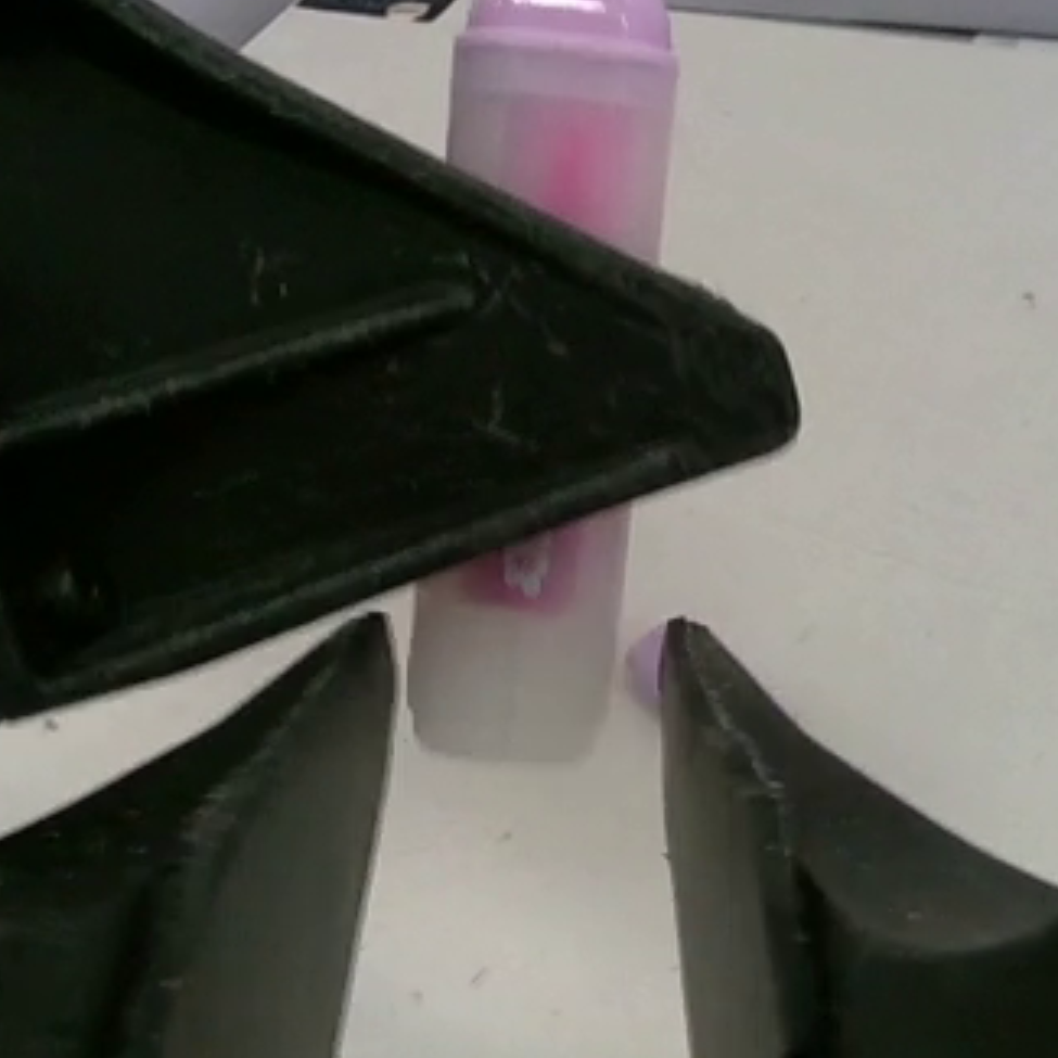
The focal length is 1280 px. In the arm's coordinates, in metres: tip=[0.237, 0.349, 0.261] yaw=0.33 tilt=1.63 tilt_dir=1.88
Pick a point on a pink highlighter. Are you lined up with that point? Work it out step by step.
Pink highlighter: pixel (564, 63)
Spot straight below the gripper: (523, 655)
Gap right in the picture ≈ 0.018 m
Gap up in the picture ≈ 0.031 m
Picture right, in the arm's axes = (cos(yaw), sin(yaw)) = (cos(0.33), sin(0.33)) = (0.946, 0.324)
Picture up, in the arm's axes = (-sin(yaw), cos(yaw)) = (-0.324, 0.946)
Move = gap right * picture right + gap up * picture up = 0.018 * (0.946, 0.324) + 0.031 * (-0.324, 0.946) = (0.007, 0.035) m
New position = tip + move = (0.237, 0.349) + (0.007, 0.035) = (0.244, 0.384) m
Length of the move = sqrt(0.007^2 + 0.035^2) = 0.036 m
Lined up (within 0.02 m)? 0.036 >= 0.02, so no
